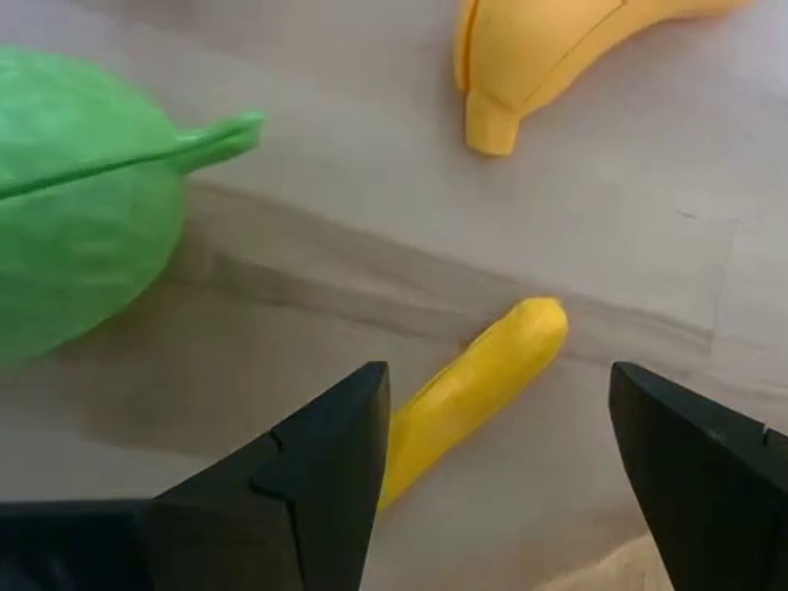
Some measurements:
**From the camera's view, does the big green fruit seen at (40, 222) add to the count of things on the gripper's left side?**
yes

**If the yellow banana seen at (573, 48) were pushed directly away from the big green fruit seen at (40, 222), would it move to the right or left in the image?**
right

